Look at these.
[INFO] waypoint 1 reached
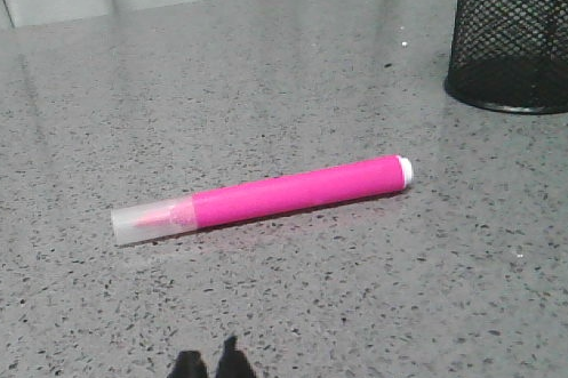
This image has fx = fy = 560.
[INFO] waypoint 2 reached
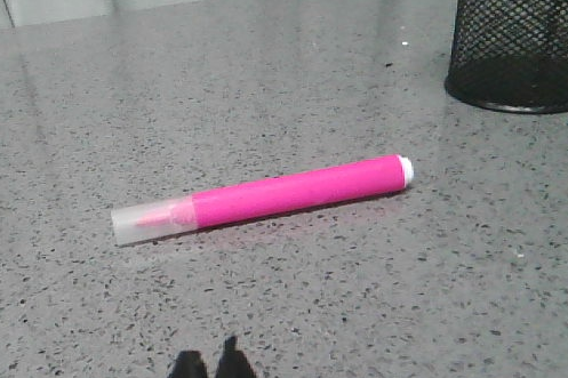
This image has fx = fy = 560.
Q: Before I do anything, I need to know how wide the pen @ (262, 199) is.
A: 0.016m.
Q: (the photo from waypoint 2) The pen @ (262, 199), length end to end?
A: 0.129m.
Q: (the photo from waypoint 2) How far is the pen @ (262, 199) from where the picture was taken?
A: 0.233m.
